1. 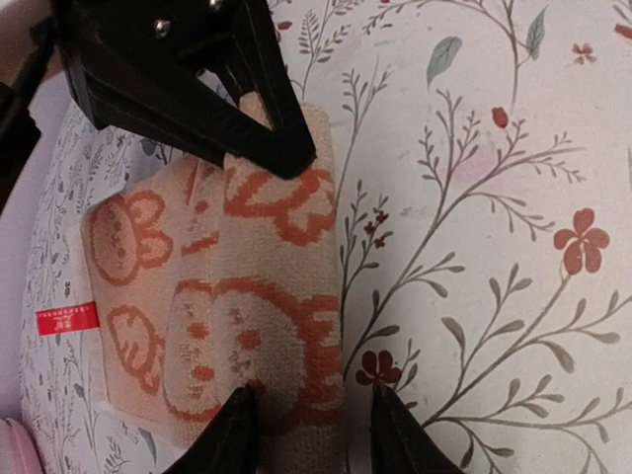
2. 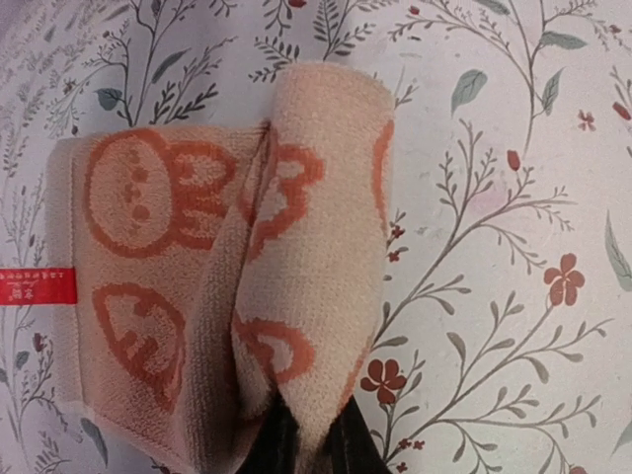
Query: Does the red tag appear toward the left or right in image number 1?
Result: left
